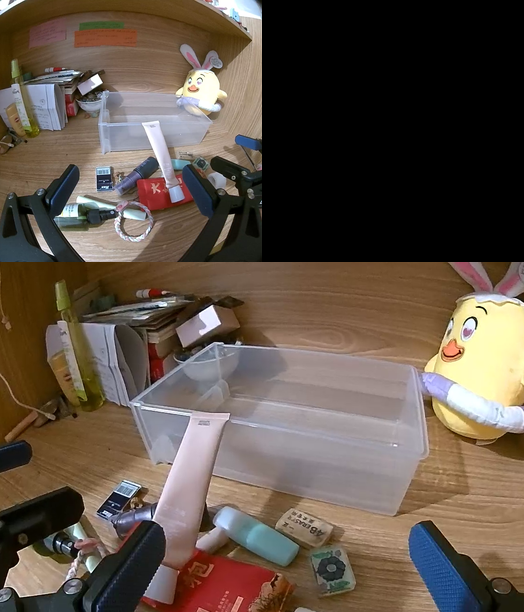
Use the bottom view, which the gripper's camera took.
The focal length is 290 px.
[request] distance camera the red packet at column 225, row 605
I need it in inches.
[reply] It's roughly 6.0 in from the lens.
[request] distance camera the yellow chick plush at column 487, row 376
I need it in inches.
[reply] It's roughly 9.2 in from the lens.
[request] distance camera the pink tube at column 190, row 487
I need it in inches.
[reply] It's roughly 7.4 in from the lens.
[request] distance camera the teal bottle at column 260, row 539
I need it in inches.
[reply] It's roughly 8.1 in from the lens.
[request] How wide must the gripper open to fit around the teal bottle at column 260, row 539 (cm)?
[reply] Around 2.4 cm, I'd say.
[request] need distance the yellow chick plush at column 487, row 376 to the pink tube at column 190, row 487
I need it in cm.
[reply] roughly 28.7 cm
